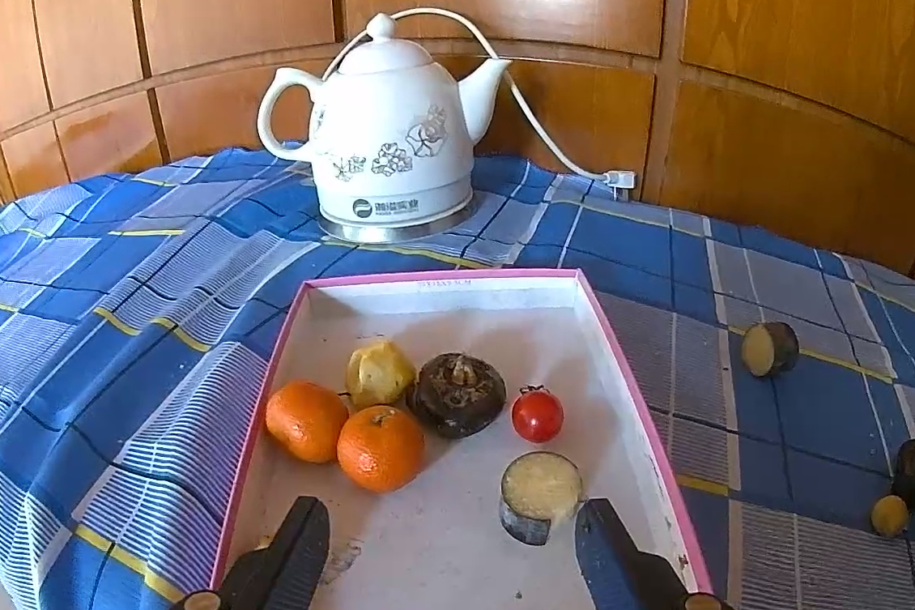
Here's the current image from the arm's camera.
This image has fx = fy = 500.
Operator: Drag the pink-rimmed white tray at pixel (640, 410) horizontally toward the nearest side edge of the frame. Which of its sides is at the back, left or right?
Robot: Left.
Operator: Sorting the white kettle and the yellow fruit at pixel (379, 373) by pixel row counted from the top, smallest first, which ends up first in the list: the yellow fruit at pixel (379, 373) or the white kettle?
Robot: The white kettle.
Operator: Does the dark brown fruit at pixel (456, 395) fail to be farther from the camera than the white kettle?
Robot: Yes.
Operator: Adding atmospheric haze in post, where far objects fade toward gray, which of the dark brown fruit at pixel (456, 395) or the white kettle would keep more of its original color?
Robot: The dark brown fruit.
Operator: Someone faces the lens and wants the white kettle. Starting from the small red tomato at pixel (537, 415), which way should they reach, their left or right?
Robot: Right.
